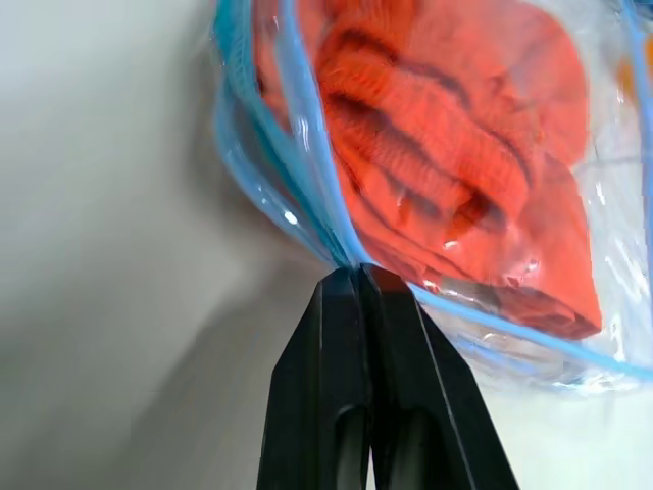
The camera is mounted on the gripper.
which of pixel <314, 188> and pixel <384, 348> does the camera see from farther away -> pixel <314, 188>
Depth of pixel <360, 203> from the viewer, in centimeters? -> 10.8
Can you tell me whether pixel <225, 257> or pixel <373, 277> is closer to the camera? -> pixel <373, 277>
Camera-to-pixel <320, 126> range, in centimeters? -> 9.5
Is pixel <314, 95> at less than 5cm from the camera? (Y/N) -> N
